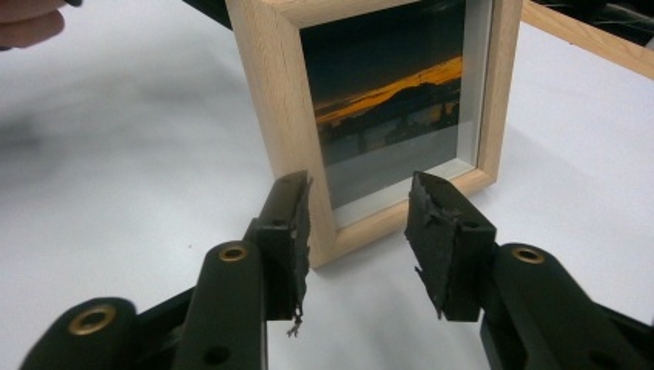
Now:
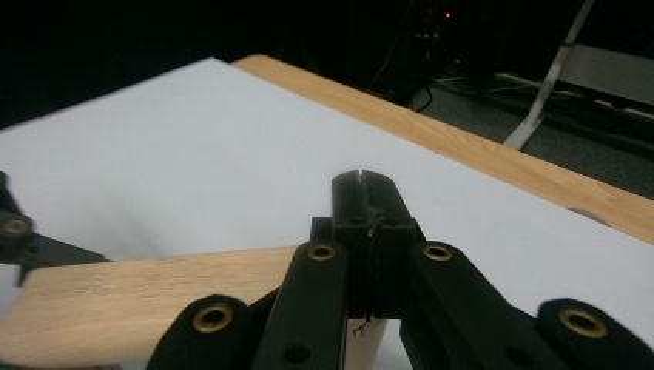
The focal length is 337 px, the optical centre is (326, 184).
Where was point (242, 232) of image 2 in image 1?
hidden
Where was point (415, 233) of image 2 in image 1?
on the gripper
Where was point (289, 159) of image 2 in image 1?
hidden
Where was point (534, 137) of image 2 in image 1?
hidden
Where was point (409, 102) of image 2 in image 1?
hidden
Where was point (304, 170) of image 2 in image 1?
hidden
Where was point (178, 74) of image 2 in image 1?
out of view
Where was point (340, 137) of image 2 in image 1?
hidden
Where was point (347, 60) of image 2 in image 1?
out of view
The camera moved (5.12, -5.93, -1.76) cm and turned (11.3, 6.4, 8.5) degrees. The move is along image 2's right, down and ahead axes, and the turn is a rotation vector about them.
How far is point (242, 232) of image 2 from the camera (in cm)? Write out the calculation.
Match in image 1: hidden, so can't triangulate
Estimated depth ~ 28.2 cm
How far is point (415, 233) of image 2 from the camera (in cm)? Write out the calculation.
Match in image 1: it moves with the camera, so can't triangulate
Estimated depth ~ 7.8 cm
